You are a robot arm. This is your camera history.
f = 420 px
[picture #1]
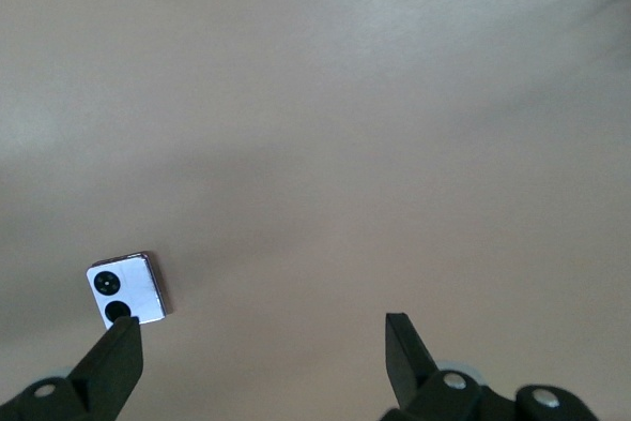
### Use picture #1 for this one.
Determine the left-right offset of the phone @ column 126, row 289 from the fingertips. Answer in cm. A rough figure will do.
Left by 18 centimeters

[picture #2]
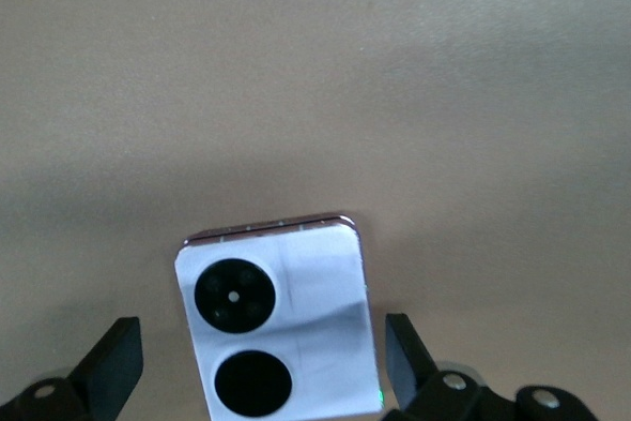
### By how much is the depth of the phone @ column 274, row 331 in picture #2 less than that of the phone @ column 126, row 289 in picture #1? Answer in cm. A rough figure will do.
33 centimeters

